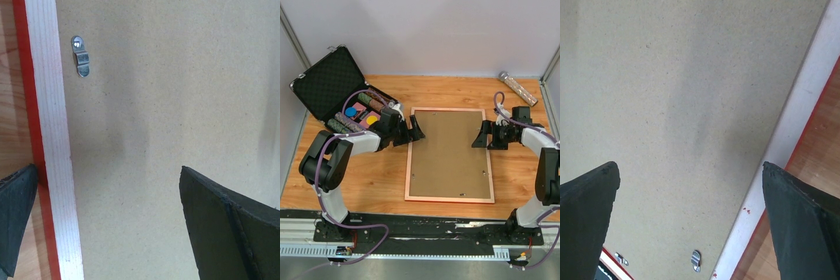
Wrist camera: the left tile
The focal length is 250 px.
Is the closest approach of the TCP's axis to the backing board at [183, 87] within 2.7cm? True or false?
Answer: false
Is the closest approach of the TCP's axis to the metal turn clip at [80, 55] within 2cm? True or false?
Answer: false
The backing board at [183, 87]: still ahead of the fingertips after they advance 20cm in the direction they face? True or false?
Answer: false
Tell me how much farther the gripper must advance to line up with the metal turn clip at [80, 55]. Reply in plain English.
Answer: The along-axis distance from the fingertips to the metal turn clip at [80, 55] works out to 2.0in.
